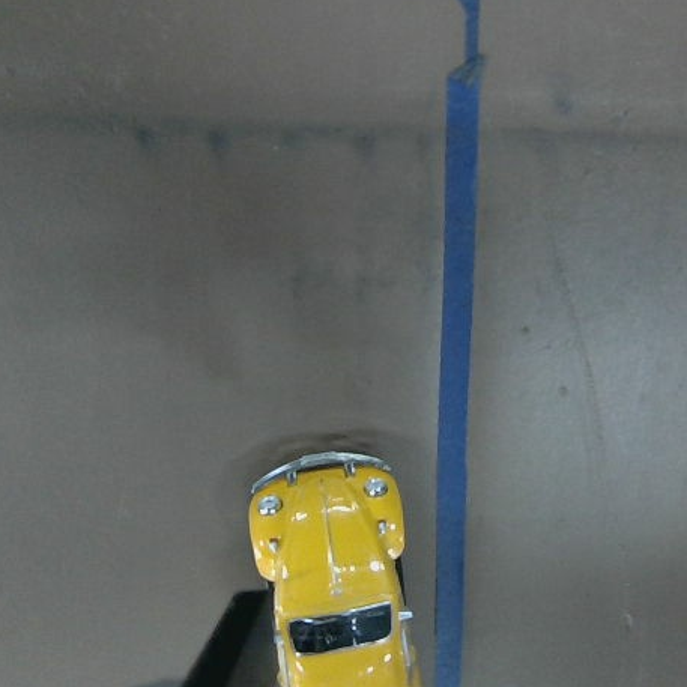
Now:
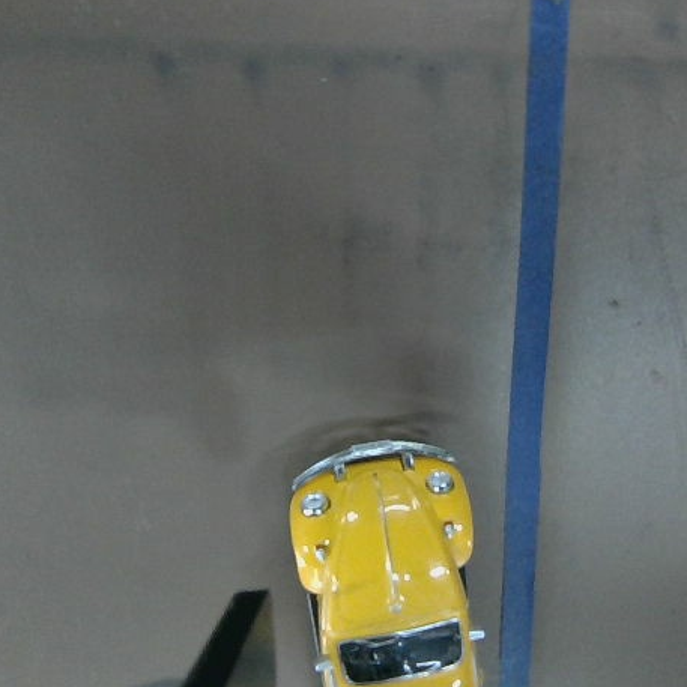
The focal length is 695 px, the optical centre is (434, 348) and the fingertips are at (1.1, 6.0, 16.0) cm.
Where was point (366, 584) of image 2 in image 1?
[311, 571]
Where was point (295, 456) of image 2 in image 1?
[254, 464]
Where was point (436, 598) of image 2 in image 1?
[372, 584]
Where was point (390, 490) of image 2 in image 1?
[333, 494]
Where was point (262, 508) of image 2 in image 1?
[225, 509]
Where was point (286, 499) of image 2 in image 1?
[245, 501]
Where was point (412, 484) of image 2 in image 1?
[352, 489]
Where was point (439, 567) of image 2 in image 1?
[374, 558]
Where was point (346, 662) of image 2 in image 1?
[294, 637]
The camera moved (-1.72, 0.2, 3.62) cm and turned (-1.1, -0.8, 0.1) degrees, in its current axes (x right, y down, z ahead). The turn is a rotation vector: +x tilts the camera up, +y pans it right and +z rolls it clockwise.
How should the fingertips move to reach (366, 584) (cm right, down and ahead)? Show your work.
Match in image 1: (311, 571)
Lens distortion: small
With the camera's turn undone = (311, 571) rotated by (1.1, 0.8, -0.1) degrees = (322, 556)
Shift in x = 322 − 366 = -44 px
Pixels from centre = 322 − 434 = -112 px
Depth = (focal length × move right − pixels from centre × move ahead) ÷ shift = (695 × (-1.72) − (-112) × 3.62) ÷ (-44) = (-1195.4 − (-405.44)) ÷ (-44) = -789.96 ÷ (-44) = 18.0 cm
Right of the camera = (x − centre x) × depth ÷ focal length = (366 − 434) × 18.0 ÷ 695 = -1.8 cm
Down from the camera = (y − centre y) × depth ÷ focal length = (584 − 348) × 18.0 ÷ 695 = 6.1 cm
From the fingertips = (right, down, depth) − fingertips = (-1.8, 6.1, 18.0) − (1.1, 6.0, 16.0) = (-2.9, 0.1, 2.0) cm
If I closed now, would that point be between the fingertips? no
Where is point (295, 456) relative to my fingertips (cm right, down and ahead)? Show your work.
Match in image 1: (254, 464)
Lens distortion: small
With the camera's turn undone = (254, 464) rotated by (1.1, 0.8, -0.1) degrees = (265, 450)
Shift in x = 265 − 295 = -30 px
Pixels from centre = 265 − 434 = -169 px
Depth = (focal length × move right − pixels from centre × move ahead) ÷ shift = (695 × (-1.72) − (-169) × 3.62) ÷ (-30) = (-1195.4 − (-611.78)) ÷ (-30) = -583.62 ÷ (-30) = 19.5 cm
Right of the camera = (x − centre x) × depth ÷ focal length = (295 − 434) × 19.5 ÷ 695 = -3.9 cm
Down from the camera = (y − centre y) × depth ÷ focal length = (456 − 348) × 19.5 ÷ 695 = 3.0 cm
From the fingertips = (right, down, depth) − fingertips = (-3.9, 3.0, 19.5) − (1.1, 6.0, 16.0) = (-5.0, -3.0, 3.5) cm
If I closed now, would that point be between the fingertips? no
